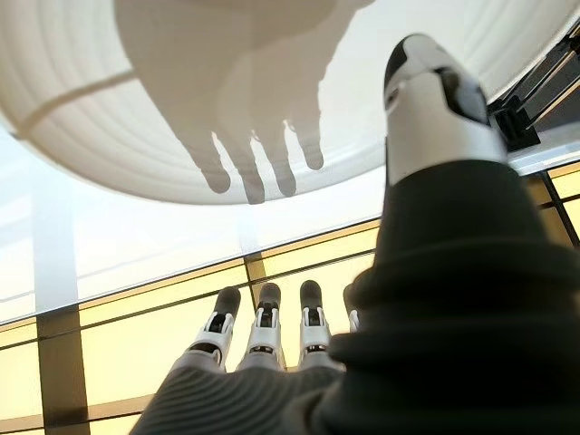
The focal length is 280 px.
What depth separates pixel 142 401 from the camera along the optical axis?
64.0 cm

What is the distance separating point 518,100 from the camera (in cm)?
39.0

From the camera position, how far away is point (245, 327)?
609mm

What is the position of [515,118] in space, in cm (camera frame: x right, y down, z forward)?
(32.2, -14.9, 39.7)

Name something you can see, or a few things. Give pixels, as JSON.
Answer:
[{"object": "plate", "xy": [136, 118]}]

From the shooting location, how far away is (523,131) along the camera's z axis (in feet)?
1.304

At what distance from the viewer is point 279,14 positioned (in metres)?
0.108

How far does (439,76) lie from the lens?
0.080 m

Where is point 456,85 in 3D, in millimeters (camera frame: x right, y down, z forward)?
(46, -38, 77)

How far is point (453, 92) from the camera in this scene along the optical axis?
7.6cm

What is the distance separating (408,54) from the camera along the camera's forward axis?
0.090 metres
